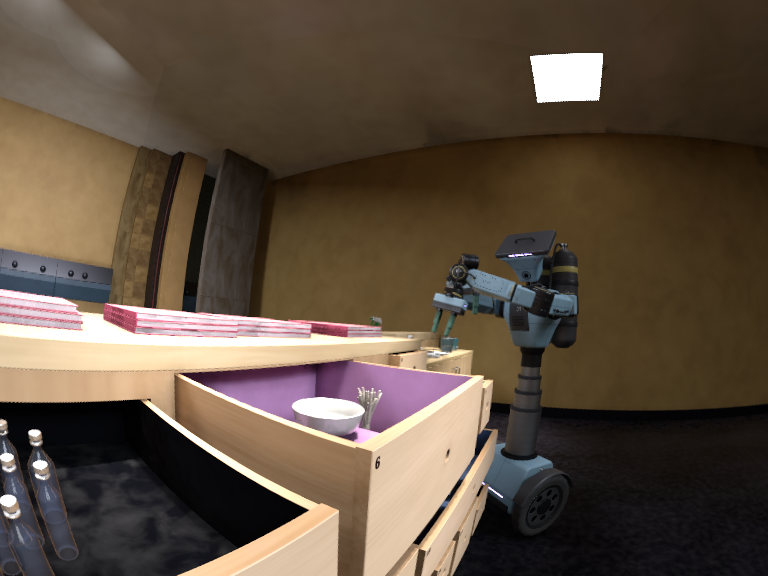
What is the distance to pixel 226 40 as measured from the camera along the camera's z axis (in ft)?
7.359

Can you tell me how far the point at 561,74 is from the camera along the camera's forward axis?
7.862 feet

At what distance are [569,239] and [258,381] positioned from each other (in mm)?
3690

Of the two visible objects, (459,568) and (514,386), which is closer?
(459,568)

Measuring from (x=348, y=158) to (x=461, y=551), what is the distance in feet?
16.734

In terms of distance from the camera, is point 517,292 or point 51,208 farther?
point 51,208

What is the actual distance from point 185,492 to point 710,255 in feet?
15.167

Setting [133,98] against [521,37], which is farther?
[133,98]

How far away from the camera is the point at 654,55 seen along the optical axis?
1.701m

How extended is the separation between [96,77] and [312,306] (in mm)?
4573

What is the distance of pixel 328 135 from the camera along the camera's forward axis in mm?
4187

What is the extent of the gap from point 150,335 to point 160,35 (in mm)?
3465

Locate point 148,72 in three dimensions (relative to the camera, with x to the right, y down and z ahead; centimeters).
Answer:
(-268.3, -245.5, 243.5)

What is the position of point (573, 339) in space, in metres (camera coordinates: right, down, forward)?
(0.905, 0.246, 1.362)

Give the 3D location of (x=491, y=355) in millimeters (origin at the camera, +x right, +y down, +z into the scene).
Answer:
(1258, 790, 3615)

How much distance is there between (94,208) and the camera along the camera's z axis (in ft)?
11.580

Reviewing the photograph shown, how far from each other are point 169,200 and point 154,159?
858 mm

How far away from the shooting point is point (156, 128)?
3626 millimetres

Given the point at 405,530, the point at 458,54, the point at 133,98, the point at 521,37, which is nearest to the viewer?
the point at 405,530

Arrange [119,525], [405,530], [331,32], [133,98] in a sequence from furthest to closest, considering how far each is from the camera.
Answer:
[133,98], [331,32], [405,530], [119,525]

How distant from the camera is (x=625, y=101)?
248.2 centimetres

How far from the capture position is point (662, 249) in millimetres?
2759

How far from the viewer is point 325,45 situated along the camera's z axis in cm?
245.8
